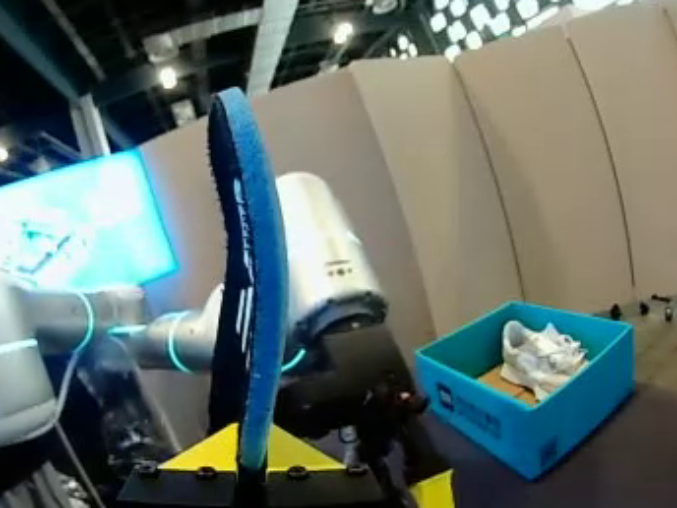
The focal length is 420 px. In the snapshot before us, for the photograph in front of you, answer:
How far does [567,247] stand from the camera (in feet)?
7.609

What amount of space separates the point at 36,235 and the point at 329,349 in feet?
5.654

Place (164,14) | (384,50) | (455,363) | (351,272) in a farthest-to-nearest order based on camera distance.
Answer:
1. (384,50)
2. (164,14)
3. (455,363)
4. (351,272)

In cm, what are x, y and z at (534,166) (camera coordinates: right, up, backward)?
(119.9, 52.4, -227.0)

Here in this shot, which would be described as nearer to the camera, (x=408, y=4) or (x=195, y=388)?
(x=195, y=388)

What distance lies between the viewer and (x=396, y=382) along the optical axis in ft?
1.022

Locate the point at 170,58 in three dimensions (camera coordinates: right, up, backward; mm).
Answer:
(-2327, 2929, -5234)

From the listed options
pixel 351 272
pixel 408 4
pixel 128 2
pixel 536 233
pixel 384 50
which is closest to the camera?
pixel 351 272

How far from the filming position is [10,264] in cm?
137.2

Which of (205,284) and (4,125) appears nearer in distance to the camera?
(205,284)

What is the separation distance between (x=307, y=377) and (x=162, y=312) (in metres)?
1.865

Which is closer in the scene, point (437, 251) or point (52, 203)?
point (52, 203)

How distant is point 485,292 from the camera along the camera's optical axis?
230.3 centimetres

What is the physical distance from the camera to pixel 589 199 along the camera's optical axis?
7.226ft

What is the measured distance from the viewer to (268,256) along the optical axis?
0.263 ft

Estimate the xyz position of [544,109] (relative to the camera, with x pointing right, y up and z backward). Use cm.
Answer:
(126.5, 85.3, -216.4)

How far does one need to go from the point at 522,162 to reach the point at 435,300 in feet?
3.320

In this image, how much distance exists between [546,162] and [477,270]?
0.794 meters

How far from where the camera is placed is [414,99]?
2099 mm

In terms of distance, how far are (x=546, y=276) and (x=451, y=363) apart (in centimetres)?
184.7

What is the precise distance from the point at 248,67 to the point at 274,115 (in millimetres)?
4820

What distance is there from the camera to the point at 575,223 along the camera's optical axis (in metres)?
2.267

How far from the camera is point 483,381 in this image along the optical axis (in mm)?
901
